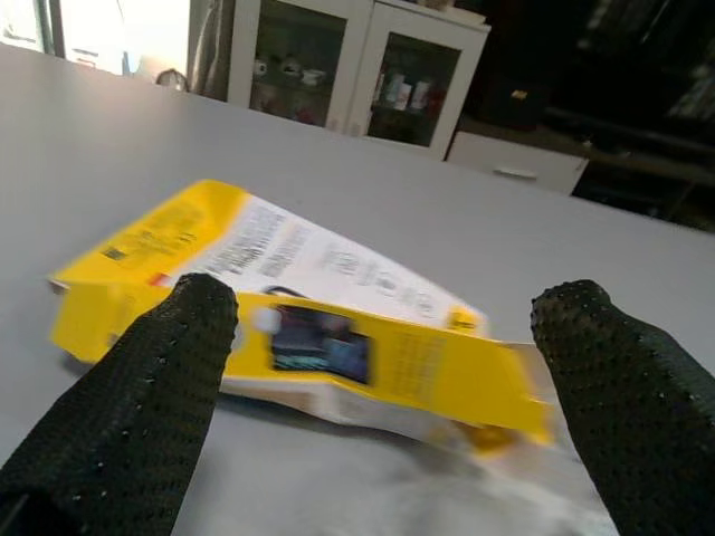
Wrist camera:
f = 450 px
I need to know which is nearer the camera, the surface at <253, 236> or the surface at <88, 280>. surface at <88, 280>
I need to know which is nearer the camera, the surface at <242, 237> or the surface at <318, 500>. surface at <318, 500>
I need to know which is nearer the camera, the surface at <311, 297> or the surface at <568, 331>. surface at <568, 331>
